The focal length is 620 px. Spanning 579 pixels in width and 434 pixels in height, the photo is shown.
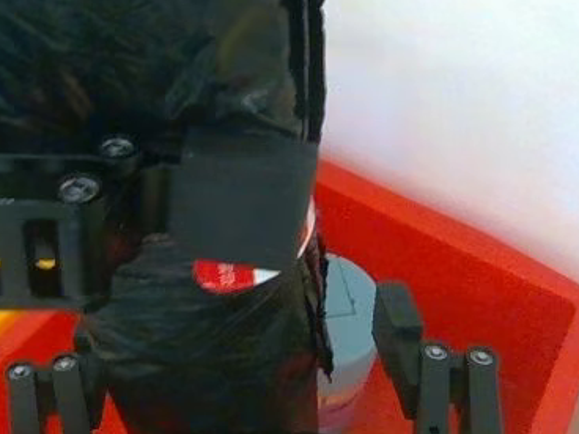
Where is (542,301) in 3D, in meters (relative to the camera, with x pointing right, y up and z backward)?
(0.100, -0.033, -0.264)

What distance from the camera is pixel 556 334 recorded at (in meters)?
0.267

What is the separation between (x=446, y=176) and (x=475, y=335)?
73mm

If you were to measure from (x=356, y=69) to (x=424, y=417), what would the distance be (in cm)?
18.1

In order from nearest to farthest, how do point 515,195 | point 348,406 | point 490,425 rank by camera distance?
point 490,425
point 348,406
point 515,195

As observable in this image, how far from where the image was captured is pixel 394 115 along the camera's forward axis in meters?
0.284

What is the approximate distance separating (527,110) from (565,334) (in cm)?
9.0

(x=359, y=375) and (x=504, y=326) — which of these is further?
(x=504, y=326)

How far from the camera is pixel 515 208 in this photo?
0.277 meters

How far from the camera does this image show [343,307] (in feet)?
0.751

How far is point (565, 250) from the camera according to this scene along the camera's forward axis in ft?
0.916

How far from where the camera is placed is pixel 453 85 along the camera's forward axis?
25.9 centimetres

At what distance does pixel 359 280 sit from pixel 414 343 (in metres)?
0.079

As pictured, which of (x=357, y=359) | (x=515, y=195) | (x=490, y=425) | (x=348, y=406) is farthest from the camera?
(x=515, y=195)

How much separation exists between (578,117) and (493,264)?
0.223 ft

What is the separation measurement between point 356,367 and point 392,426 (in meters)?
0.079

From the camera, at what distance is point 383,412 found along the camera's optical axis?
0.943ft

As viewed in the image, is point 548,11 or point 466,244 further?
point 466,244

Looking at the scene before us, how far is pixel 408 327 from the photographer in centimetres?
15.9

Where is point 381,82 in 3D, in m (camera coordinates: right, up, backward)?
(0.040, 0.060, -0.277)

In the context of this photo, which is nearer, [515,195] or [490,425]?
[490,425]

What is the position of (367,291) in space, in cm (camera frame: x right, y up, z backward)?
(2.8, -2.7, -23.4)

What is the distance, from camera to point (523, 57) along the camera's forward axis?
0.772 feet
